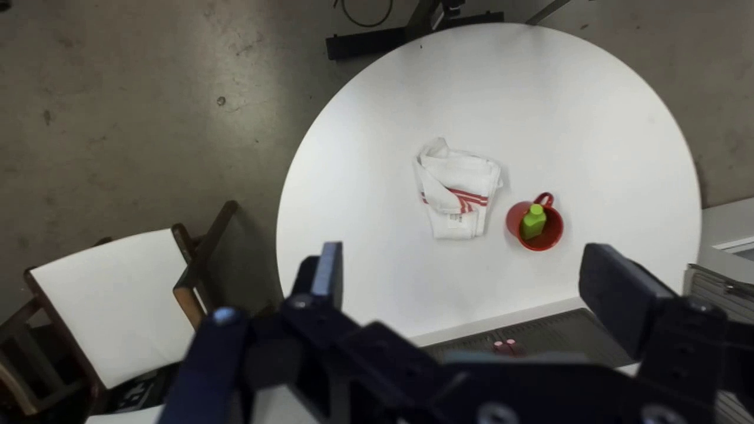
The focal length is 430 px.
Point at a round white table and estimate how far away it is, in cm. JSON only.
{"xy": [365, 176], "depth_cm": 87.9}
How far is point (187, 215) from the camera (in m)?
1.697
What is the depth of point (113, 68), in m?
1.586
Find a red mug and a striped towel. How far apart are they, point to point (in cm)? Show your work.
Red mug: at (515, 218), depth ≈ 86.7 cm
Striped towel: at (471, 171), depth ≈ 84.4 cm
Offset across the image ≈ 13.2 cm
Depth offset = 86.7 - 84.4 = 2.3 cm
Straight-line distance = √(offset across the image² + depth offset²) = √(13.2² + 2.3²) = 13.4 cm
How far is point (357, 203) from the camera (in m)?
0.890
